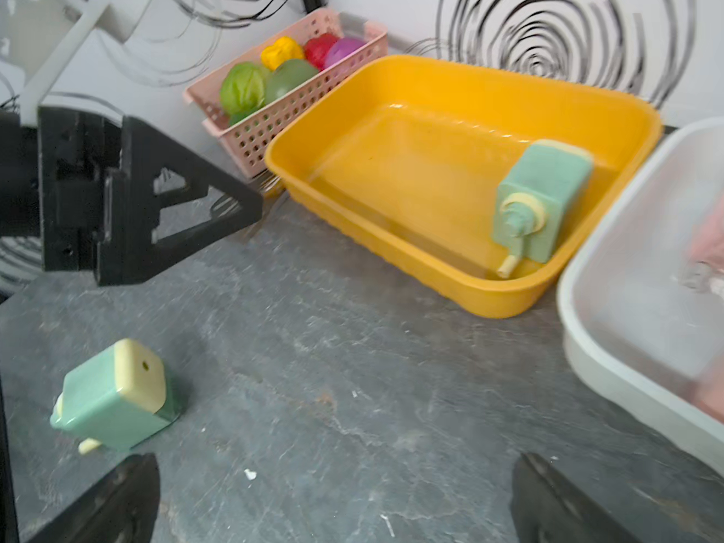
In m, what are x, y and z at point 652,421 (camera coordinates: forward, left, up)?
(0.248, -0.180, -0.087)

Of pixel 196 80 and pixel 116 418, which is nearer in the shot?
pixel 116 418

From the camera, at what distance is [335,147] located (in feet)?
1.705

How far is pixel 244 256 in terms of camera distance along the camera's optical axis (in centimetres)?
45.3

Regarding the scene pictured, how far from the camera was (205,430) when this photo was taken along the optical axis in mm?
332

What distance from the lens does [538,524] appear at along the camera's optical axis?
0.089m

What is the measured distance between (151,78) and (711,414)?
2.472ft

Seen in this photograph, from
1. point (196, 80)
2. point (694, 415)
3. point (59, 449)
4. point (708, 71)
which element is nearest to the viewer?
point (694, 415)

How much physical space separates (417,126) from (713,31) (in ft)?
0.974

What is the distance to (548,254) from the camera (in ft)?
1.097

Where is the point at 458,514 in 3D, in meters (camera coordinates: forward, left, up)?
(0.261, -0.064, -0.154)

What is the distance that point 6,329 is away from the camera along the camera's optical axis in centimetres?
47.4

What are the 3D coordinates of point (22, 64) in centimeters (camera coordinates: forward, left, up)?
(16.3, 16.4, 9.3)

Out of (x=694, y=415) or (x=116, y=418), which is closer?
(x=694, y=415)

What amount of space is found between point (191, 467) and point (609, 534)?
13.14 inches

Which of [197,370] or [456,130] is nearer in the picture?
[197,370]

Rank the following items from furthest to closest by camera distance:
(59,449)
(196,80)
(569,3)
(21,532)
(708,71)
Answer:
(196,80)
(569,3)
(708,71)
(59,449)
(21,532)

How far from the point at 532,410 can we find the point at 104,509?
0.286m

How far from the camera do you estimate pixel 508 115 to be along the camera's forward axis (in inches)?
17.34

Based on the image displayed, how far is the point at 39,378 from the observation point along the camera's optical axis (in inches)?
16.19

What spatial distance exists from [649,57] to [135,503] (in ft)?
1.872

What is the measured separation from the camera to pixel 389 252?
14.00 inches

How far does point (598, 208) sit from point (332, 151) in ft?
1.104
